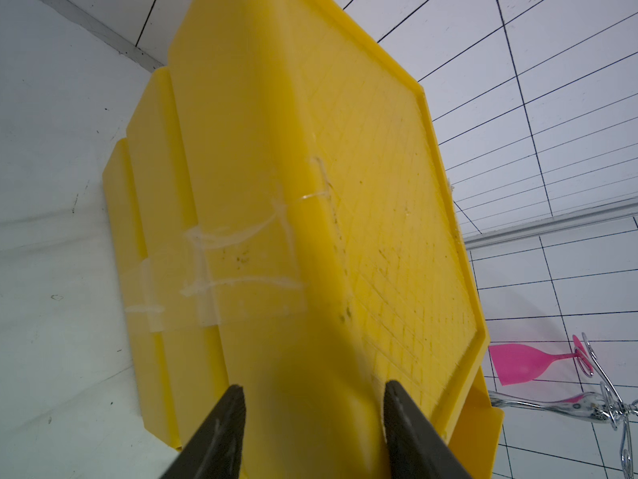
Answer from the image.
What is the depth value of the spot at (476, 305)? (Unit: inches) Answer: 8.4 inches
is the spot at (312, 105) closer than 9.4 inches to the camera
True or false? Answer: true
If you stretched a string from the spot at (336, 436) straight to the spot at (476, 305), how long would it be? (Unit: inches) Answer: 7.0 inches
